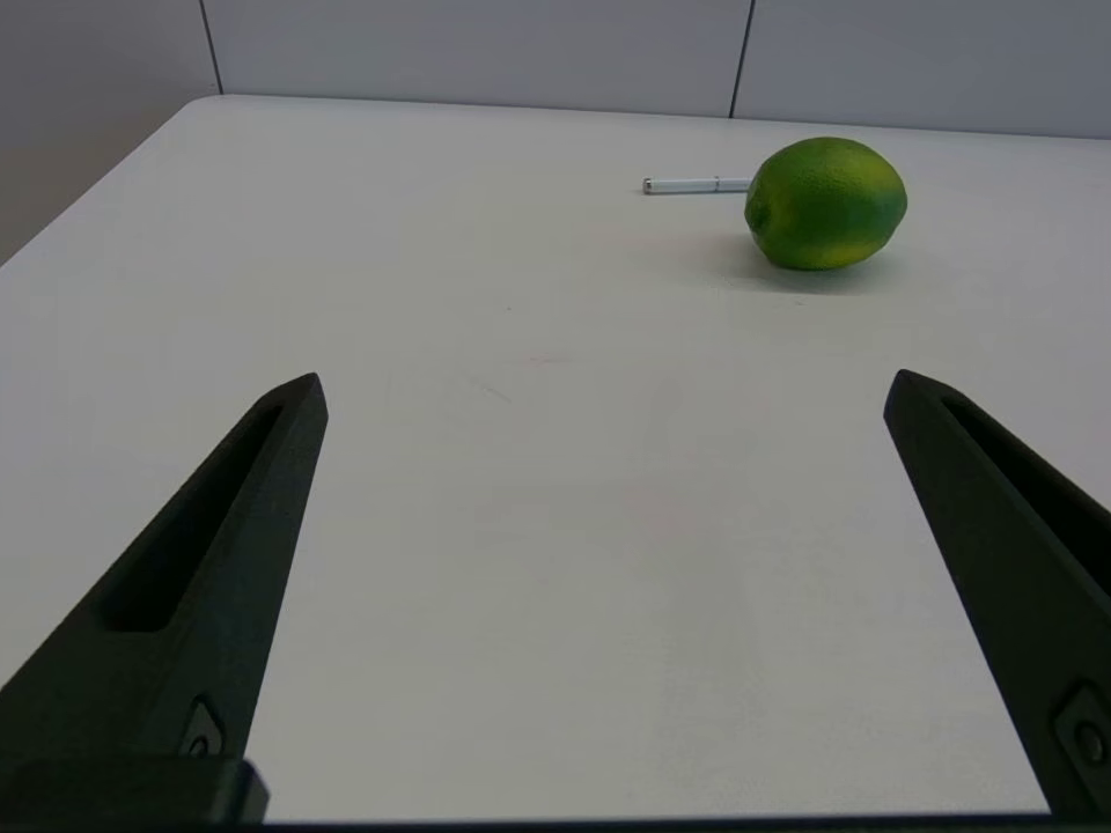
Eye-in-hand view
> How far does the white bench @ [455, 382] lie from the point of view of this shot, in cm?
~32.0 centimetres
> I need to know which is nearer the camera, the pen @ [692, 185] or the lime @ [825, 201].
the lime
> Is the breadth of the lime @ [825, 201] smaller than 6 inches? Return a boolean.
true
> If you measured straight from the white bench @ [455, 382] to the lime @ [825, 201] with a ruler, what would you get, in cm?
~20.4 centimetres
